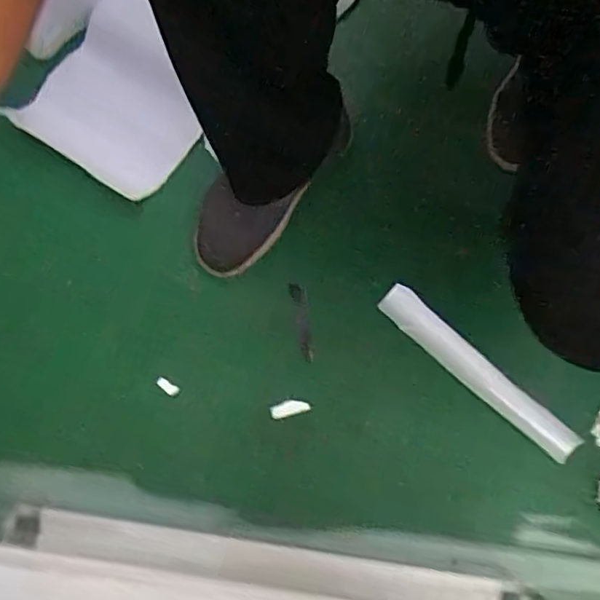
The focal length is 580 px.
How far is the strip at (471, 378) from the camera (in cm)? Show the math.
Edge pixels: (387, 293), (571, 454)
Real size ≈ 29.8 cm
Size in pixels = √((571 − 387)² + (454 − 293)²) = 244 px
Distance from the camera = focal length × real size / size in pixels = 580 × 29.8 / 244 = 70.8 cm
